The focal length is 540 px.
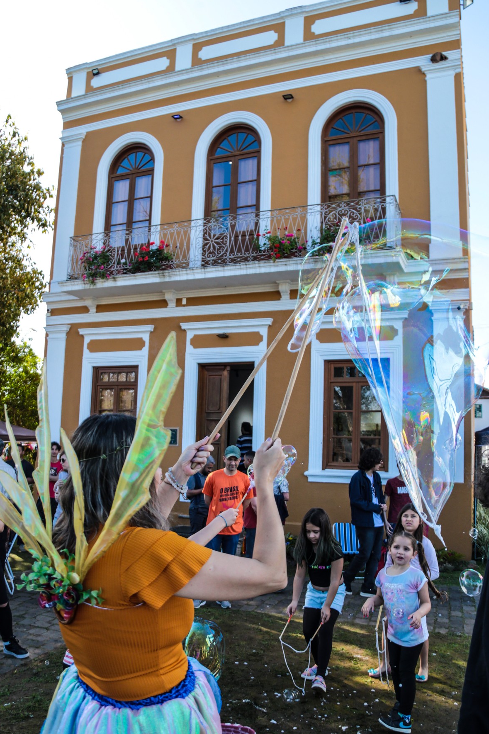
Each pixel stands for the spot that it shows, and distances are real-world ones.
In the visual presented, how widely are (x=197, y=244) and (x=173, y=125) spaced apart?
3078mm

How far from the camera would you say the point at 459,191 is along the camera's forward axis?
380 inches

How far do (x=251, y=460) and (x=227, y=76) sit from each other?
8388 mm

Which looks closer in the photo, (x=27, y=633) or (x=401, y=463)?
(x=401, y=463)

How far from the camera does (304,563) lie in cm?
443

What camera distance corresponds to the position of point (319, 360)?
1011cm

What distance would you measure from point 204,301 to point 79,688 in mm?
9795

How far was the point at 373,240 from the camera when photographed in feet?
22.9

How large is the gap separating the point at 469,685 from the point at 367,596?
19.5 ft

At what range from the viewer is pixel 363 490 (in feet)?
23.2

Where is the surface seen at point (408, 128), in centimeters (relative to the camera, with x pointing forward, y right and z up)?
(1017, 310, 450)

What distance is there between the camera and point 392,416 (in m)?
3.92

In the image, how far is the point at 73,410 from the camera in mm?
12044

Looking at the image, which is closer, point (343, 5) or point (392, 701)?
point (392, 701)

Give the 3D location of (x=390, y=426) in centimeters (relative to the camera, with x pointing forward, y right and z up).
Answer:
(387, 106, -43)

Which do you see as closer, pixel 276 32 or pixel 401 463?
pixel 401 463

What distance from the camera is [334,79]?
10888mm

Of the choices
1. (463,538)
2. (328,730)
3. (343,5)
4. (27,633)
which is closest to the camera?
(328,730)

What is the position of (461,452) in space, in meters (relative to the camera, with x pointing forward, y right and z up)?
(8.80, 3.59, -1.42)

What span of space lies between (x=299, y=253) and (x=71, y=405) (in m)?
6.10

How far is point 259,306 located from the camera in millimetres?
10702

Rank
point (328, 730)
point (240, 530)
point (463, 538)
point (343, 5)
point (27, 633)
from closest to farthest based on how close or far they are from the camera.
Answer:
point (328, 730), point (27, 633), point (240, 530), point (463, 538), point (343, 5)

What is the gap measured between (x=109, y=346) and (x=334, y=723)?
31.1ft
